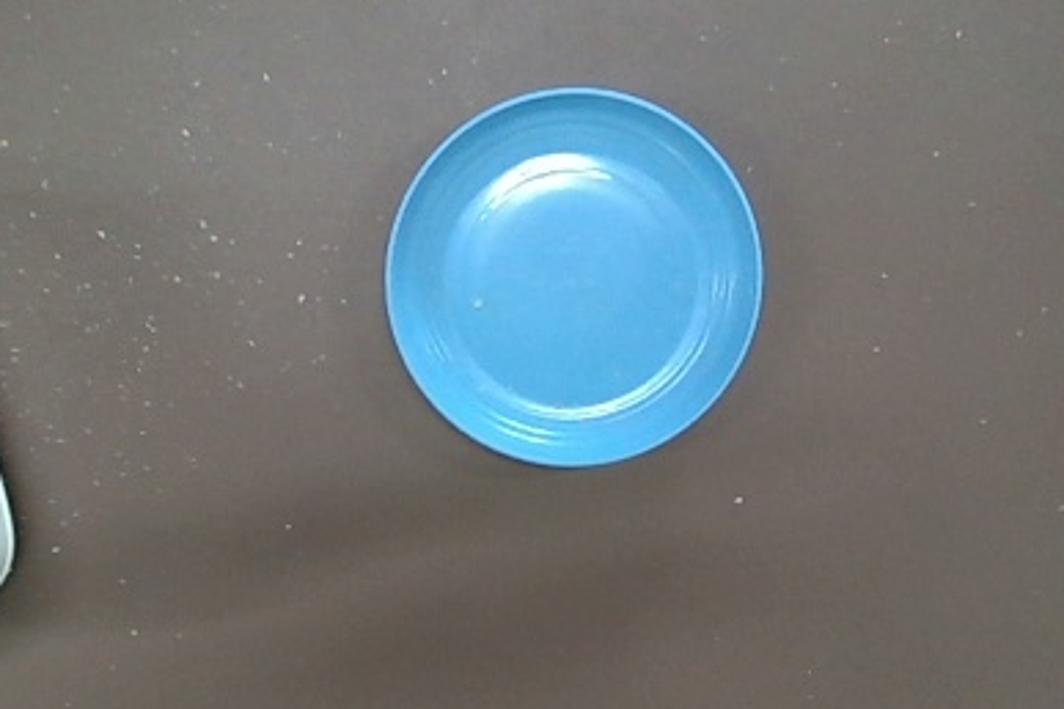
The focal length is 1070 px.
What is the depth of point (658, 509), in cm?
60.7
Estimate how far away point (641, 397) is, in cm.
58.3
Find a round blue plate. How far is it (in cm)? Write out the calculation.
Pixel: (575, 276)
Edges: (383, 278), (762, 278)
Size in the image = 762 − 383 = 379 px
Real size ≈ 19.9 cm
Distance from the camera = focal length × real size ÷ size in the image = 1070 × 19.9 ÷ 379 = 56.2 cm
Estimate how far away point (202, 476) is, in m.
0.592
